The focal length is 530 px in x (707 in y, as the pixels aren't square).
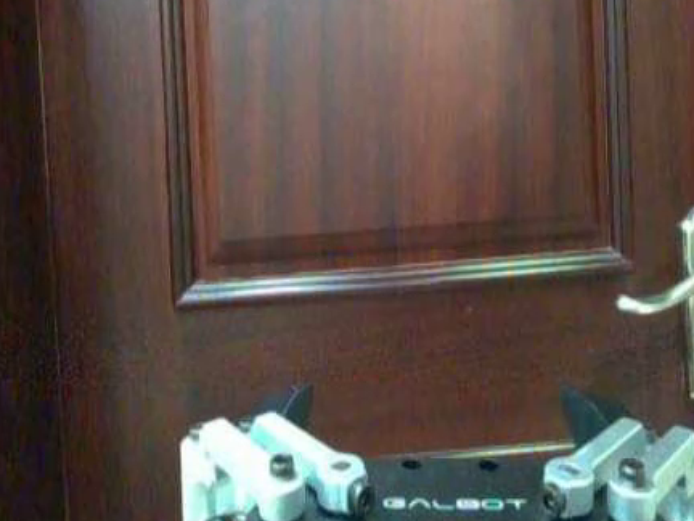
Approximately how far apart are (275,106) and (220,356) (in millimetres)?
199

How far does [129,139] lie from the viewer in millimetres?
567

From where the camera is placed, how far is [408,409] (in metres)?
0.541

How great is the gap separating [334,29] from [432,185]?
157mm

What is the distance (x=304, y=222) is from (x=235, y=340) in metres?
0.115

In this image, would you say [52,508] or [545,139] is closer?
[545,139]

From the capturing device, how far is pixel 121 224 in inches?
22.49

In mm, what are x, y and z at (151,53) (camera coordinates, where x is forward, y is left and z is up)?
(560, 197, 159)

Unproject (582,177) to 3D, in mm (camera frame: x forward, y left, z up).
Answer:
(510, -240, 63)

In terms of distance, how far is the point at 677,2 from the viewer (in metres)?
0.487

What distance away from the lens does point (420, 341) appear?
21.14 inches

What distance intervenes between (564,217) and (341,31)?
27.0cm

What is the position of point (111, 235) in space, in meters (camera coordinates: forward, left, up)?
(0.573, 0.237, 0.020)

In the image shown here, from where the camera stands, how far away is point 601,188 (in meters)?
0.507

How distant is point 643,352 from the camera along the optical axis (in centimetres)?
50.7

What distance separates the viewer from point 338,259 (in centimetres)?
54.6

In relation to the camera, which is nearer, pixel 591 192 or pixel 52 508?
pixel 591 192

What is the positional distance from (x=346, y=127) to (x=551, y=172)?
0.699ft

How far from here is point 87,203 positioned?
1.879 feet

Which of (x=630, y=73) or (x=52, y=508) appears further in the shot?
(x=52, y=508)

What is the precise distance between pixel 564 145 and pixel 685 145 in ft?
0.400
